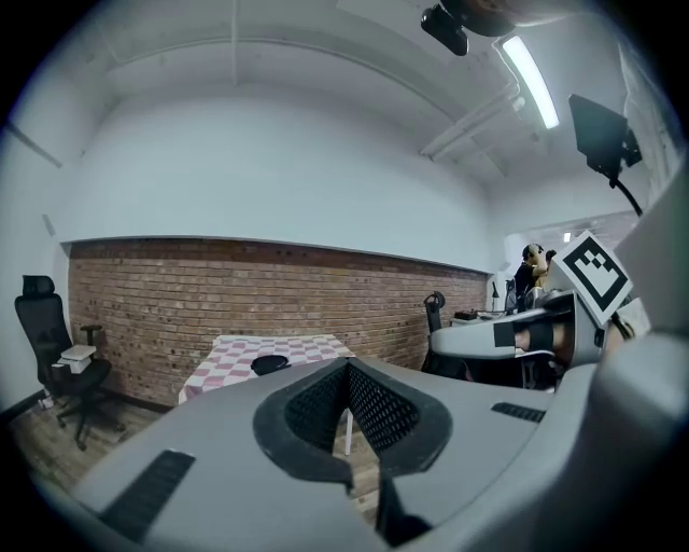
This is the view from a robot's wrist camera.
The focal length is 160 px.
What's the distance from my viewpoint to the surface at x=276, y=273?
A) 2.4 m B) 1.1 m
B
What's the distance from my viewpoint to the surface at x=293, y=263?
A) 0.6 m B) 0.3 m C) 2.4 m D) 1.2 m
D
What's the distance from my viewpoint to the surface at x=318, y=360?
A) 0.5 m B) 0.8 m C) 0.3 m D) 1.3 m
B
